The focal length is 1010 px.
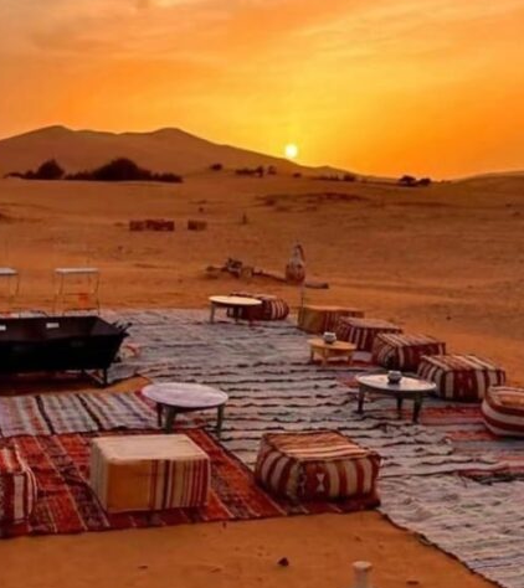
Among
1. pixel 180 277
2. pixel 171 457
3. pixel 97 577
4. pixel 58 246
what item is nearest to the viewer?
pixel 97 577

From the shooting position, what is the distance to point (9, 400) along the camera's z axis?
11.7 metres

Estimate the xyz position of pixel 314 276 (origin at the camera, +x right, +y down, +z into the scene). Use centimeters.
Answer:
(139, -48, 2719)

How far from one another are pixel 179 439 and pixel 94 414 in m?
2.52

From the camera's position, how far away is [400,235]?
36.3 m

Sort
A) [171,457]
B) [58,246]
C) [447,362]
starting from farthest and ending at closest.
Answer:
[58,246], [447,362], [171,457]

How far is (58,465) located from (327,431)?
275 centimetres

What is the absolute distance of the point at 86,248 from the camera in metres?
31.2

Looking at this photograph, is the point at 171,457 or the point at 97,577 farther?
the point at 171,457

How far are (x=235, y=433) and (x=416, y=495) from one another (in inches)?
93.9

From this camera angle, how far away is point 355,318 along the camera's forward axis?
1676cm

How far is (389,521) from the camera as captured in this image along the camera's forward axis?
8584 mm

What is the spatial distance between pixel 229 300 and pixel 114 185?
3652cm

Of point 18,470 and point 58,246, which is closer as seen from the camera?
point 18,470

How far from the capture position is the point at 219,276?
998 inches

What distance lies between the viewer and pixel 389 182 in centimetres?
6970

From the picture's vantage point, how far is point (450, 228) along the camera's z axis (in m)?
38.2

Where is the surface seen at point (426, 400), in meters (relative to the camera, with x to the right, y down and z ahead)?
(2.03, 1.32, 12.79)

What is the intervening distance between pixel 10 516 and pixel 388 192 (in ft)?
151

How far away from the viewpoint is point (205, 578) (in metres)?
7.30

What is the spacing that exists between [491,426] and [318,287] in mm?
13007

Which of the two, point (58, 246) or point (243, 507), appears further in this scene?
point (58, 246)

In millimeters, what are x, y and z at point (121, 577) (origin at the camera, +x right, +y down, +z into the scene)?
(-1011, 2029, 7241)
